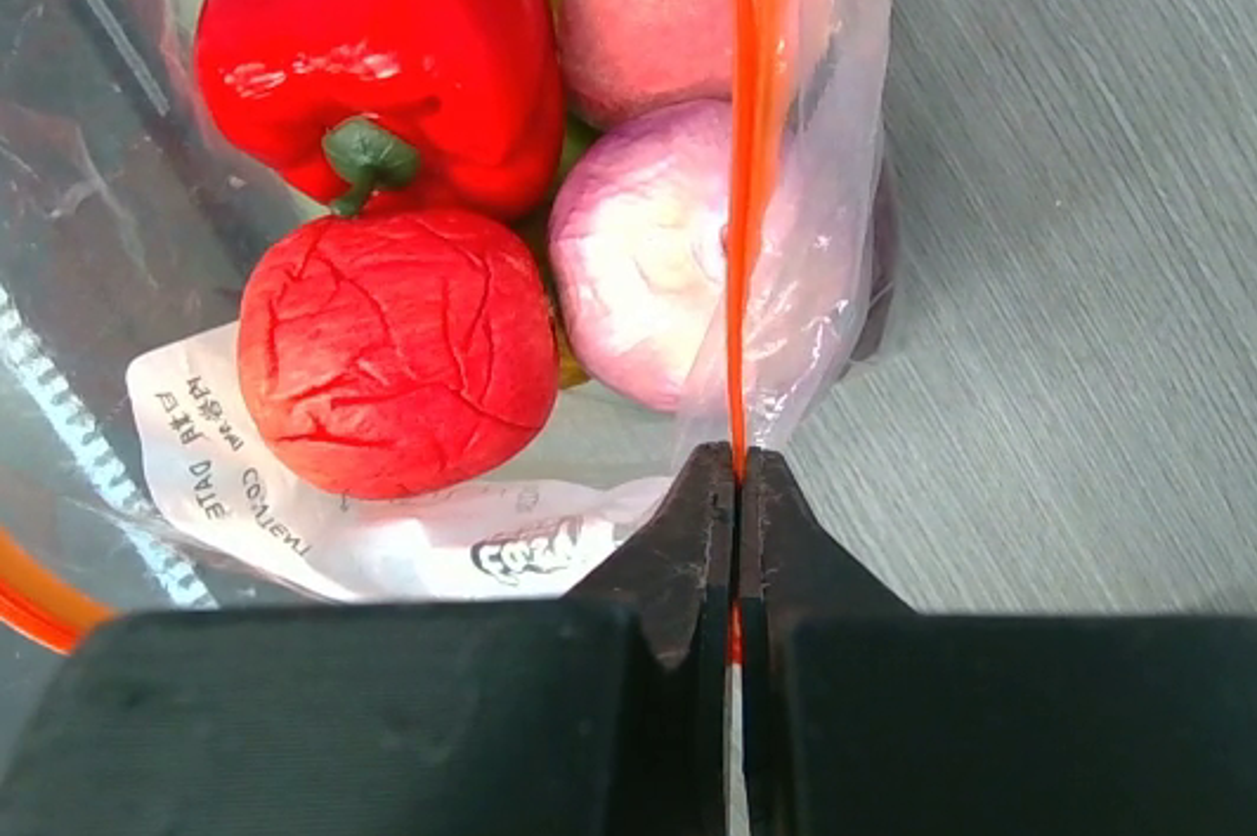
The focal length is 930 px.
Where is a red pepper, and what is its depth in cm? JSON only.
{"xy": [374, 43], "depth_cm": 18.5}
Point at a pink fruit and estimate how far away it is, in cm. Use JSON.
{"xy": [648, 3], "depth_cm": 22.1}
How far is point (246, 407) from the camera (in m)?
0.19
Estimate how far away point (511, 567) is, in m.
0.17
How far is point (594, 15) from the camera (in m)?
0.22
